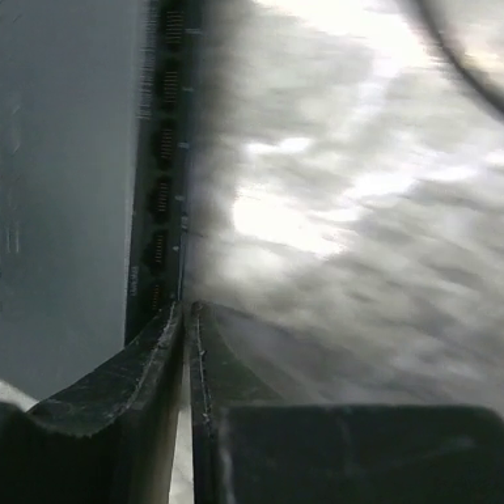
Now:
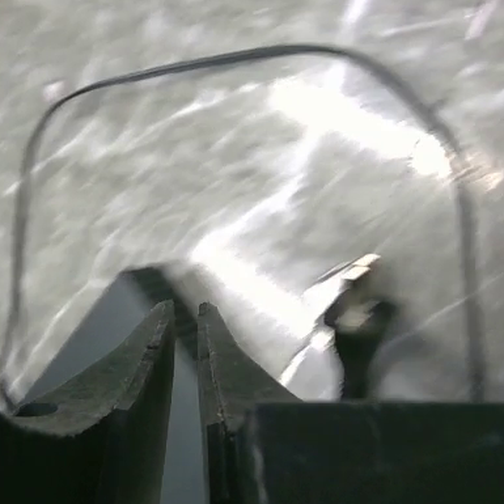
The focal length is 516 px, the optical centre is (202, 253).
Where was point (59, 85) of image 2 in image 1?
out of view
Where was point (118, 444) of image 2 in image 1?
on the gripper
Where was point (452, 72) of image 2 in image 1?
out of view
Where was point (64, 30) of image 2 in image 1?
out of view
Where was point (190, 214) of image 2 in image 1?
out of view
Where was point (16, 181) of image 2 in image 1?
out of view
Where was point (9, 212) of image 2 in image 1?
out of view
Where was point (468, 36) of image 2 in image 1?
out of view
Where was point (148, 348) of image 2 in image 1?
on the gripper
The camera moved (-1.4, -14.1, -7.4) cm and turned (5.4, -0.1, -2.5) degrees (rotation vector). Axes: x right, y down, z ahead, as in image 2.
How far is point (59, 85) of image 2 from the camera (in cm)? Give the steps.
In image 1: out of view, so can't triangulate
Depth by eye ≈ 26.4 cm
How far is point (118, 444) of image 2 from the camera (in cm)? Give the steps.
In image 1: it moves with the camera, so can't triangulate
Depth by eye ≈ 7.7 cm
